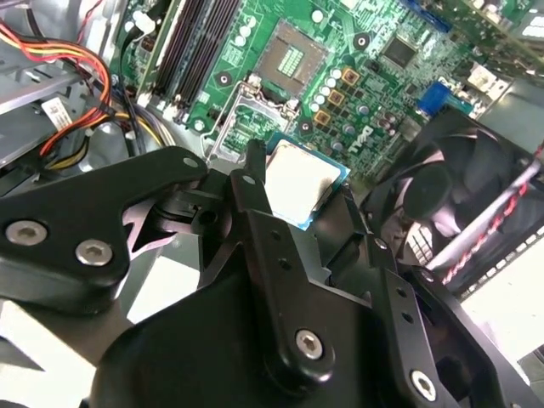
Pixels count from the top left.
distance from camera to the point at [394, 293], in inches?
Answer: about 3.6 inches
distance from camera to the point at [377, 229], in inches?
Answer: about 9.1 inches
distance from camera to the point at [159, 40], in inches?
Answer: about 8.3 inches
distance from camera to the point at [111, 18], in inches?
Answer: about 9.7 inches
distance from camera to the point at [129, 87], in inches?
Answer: about 10.1 inches
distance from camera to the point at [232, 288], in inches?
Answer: about 2.9 inches
